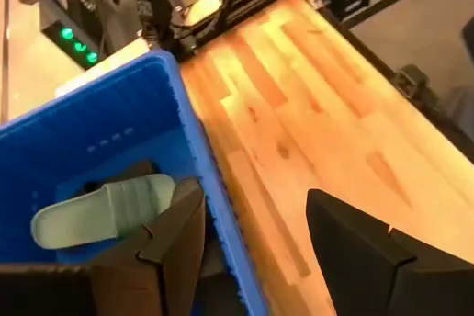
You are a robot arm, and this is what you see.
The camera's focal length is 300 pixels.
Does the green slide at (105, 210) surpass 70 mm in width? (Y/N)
Y
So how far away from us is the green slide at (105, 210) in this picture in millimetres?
Depth: 563 mm.
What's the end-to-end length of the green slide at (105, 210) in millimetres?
286 mm, roughly.
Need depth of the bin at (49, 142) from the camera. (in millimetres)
The depth is 606 mm.
